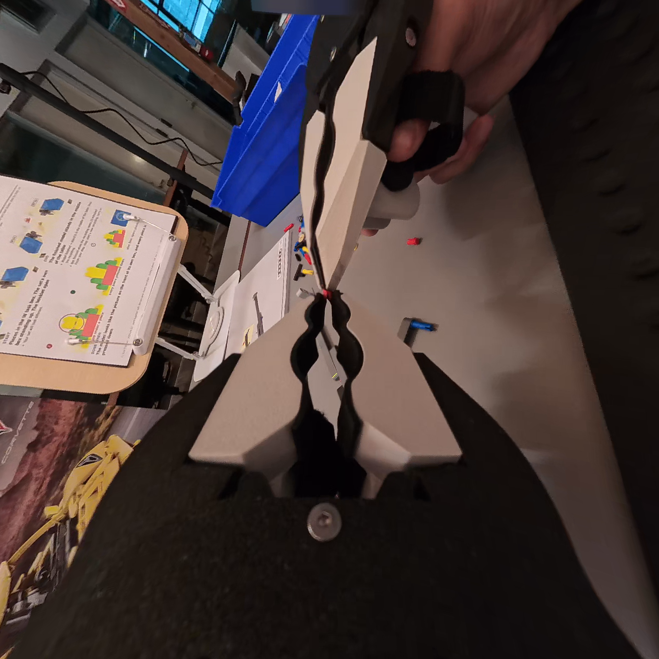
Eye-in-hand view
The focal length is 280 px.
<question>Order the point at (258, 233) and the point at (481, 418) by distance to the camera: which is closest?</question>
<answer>point at (481, 418)</answer>
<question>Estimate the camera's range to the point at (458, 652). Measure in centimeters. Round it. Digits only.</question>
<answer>4</answer>
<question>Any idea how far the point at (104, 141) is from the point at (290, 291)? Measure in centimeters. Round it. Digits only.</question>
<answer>513</answer>
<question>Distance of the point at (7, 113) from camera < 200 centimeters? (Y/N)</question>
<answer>N</answer>
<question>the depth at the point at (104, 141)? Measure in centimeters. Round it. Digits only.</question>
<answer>373</answer>
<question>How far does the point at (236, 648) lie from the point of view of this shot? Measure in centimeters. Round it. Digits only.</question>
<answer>4</answer>
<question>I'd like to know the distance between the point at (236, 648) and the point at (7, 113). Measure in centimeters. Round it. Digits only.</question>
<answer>539</answer>
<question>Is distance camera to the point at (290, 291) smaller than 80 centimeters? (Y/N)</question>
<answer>Y</answer>
